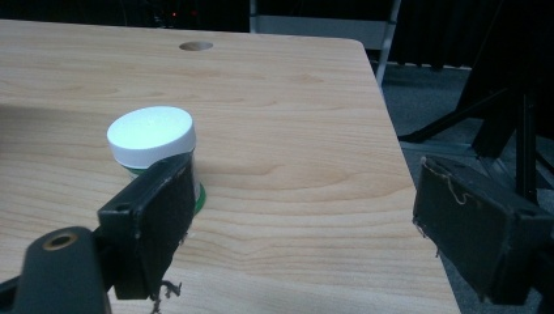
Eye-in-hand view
depth from camera for the jar at (152, 139)
Tell me briefly.
Answer:
Maybe 0.132 meters.
What's the z-distance of the spot at pixel (359, 183) from the camera? Tell me briefly.
Answer:
About 0.192 meters.
How do the spot at pixel (405, 170) and the spot at pixel (523, 123) compare, which is closer to the camera? Tell me briefly.
Answer:
Should be the spot at pixel (405, 170).
need distance the spot at pixel (359, 183) to the jar at (152, 139)
Answer in a sentence.
Answer:
I'd say 0.132 meters.
